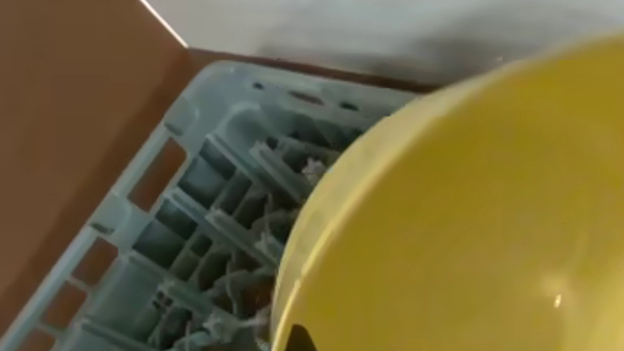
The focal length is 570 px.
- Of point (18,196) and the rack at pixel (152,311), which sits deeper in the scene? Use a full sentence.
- When point (18,196) and the rack at pixel (152,311) are compared by camera distance, the farther is point (18,196).
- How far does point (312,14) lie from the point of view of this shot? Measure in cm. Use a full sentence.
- From the viewpoint of this photo, point (312,14) is 49 centimetres away.
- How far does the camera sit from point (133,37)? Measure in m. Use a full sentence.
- In this image, the depth of point (133,37) is roughly 0.66 metres.
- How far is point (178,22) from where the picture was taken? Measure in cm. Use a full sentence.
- The depth of point (178,22) is 66 centimetres.
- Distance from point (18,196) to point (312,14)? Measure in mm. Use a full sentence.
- The direct distance between point (312,14) and point (18,196) works out to 379 millimetres.
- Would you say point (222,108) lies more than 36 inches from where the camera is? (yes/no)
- No.
